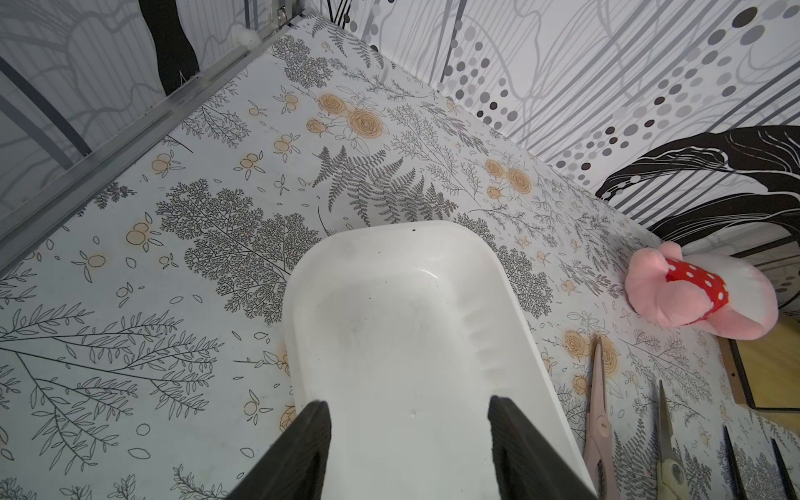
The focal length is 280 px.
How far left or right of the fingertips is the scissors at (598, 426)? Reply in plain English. 0.184 metres right.
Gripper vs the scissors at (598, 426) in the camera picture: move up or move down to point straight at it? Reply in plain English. Down, in its own frame.
